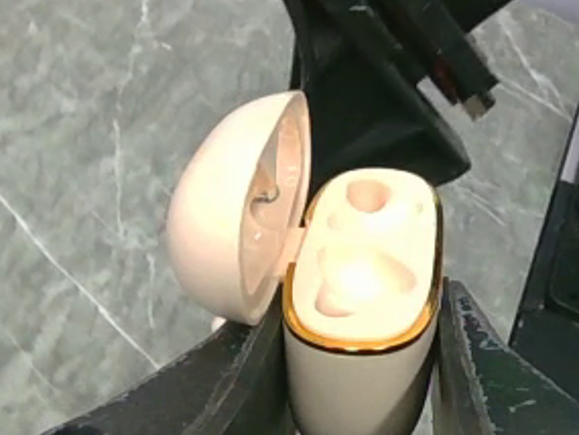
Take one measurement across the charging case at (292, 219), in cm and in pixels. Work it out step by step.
Physical span ~ 4.9 cm
Edge pixels: (218, 128), (428, 385)
Span in the image = sqrt((428 - 218)**2 + (385 - 128)**2) = 332 px
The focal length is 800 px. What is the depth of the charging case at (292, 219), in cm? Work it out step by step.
Depth = focal length * physical span / span in the image = 800 * 4.9 / 332 = 11.8 cm
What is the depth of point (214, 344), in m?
0.11
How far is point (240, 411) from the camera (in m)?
0.09
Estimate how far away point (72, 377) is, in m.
0.36
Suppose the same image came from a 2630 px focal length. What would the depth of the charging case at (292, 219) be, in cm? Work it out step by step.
Depth = focal length * physical span / span in the image = 2630 * 4.9 / 332 = 38.8 cm
